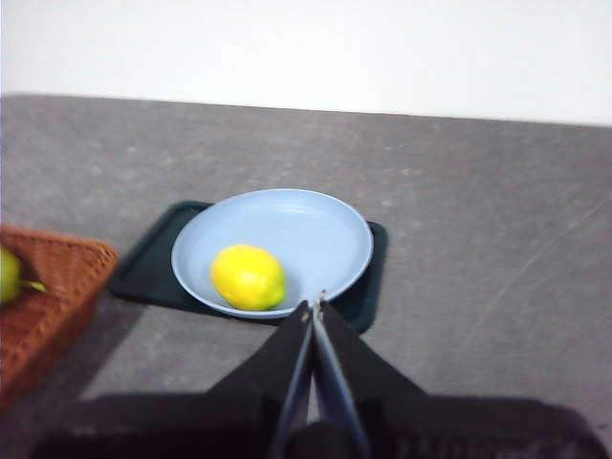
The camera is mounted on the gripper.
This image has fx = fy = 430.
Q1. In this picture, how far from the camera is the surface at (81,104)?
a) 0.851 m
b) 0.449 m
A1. a

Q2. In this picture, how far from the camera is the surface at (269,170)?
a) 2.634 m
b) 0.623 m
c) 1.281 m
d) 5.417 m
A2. b

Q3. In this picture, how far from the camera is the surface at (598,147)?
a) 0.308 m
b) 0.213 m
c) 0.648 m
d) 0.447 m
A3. c

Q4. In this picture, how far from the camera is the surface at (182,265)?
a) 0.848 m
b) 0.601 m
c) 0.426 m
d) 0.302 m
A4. c

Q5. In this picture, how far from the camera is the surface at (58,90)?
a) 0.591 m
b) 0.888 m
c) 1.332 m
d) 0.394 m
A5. b

